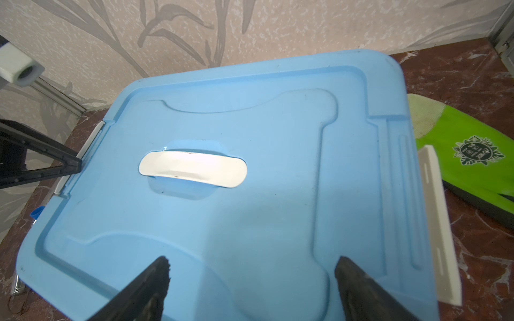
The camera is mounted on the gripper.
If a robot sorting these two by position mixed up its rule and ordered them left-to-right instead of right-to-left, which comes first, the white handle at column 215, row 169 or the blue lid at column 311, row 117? the white handle
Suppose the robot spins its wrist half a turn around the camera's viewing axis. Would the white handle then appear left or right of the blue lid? right
